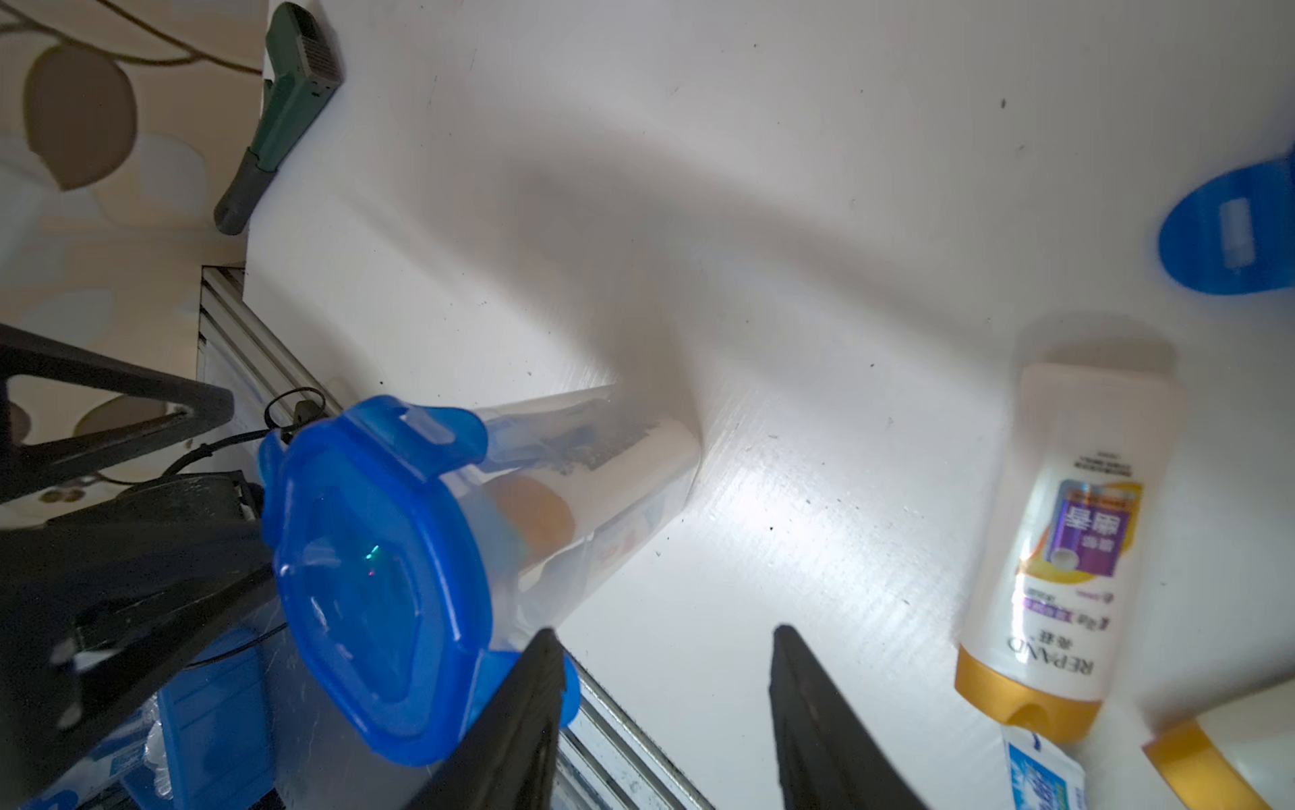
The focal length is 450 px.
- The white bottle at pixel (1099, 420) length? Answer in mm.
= 117
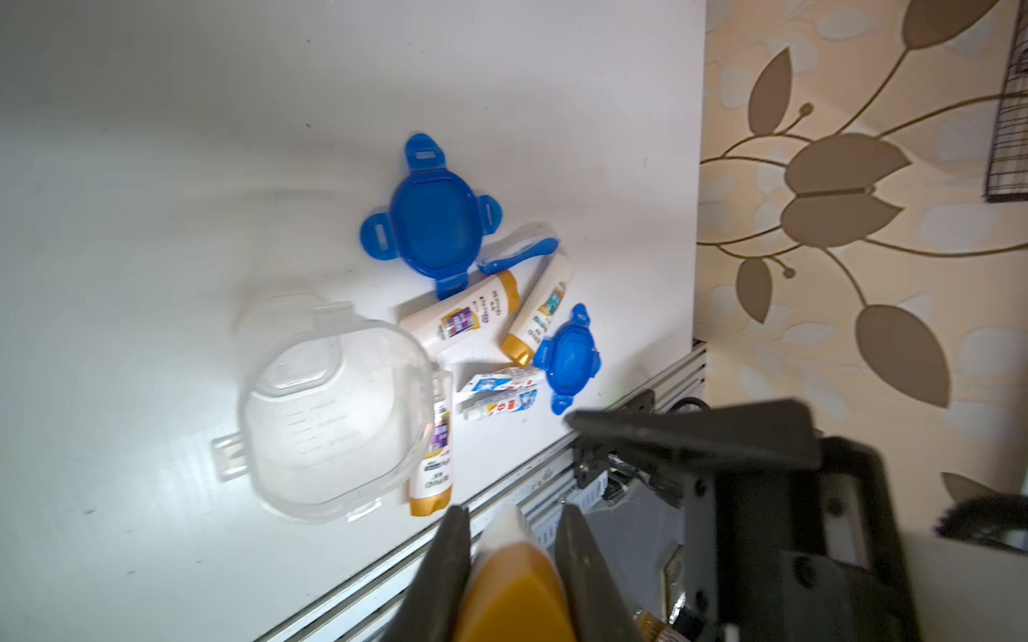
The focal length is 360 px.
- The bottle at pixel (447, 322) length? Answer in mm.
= 103
